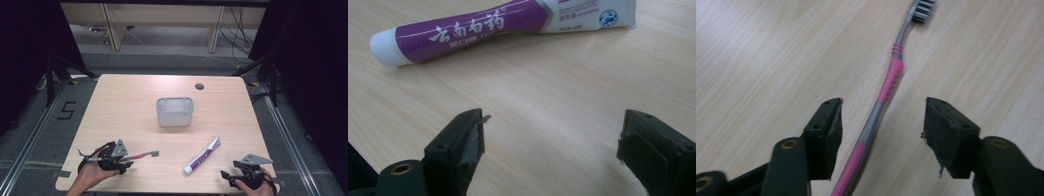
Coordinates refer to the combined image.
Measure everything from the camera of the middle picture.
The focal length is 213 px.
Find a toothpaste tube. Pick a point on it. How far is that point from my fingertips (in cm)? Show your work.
Where the fingertips would meet: at (549, 119), depth ≈ 11.2 cm
Toothpaste tube: at (512, 21), depth ≈ 14.3 cm
Forward = object depth - fingertip depth = 14.3 - 11.2 = 3.1 cm
Right of the fingertips ≈ -2.3 cm
Down from the fingertips ≈ -6.4 cm
Total distance = √(forward² + right² + down²) = √(3.1² + (-2.3)² + (-6.4)²) = 7.5 cm
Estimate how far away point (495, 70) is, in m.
0.162
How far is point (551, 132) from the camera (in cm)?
13.3
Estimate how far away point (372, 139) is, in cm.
15.1
